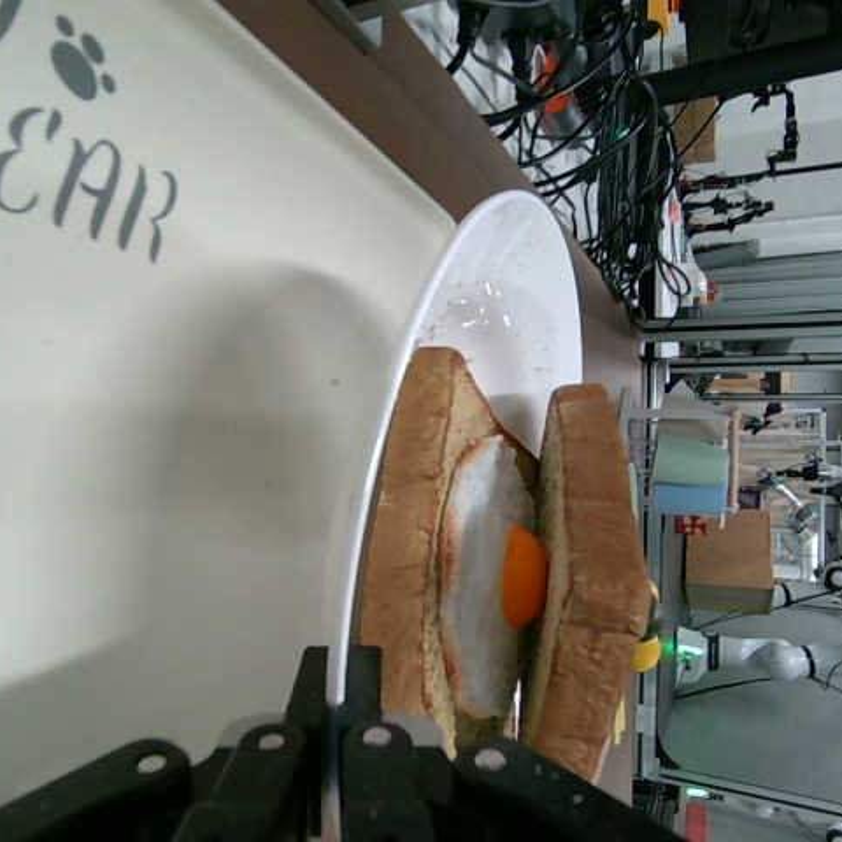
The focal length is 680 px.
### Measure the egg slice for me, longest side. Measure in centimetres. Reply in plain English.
Approximately 7.7 cm.

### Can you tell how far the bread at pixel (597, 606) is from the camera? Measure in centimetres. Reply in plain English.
Depth: 16.1 cm.

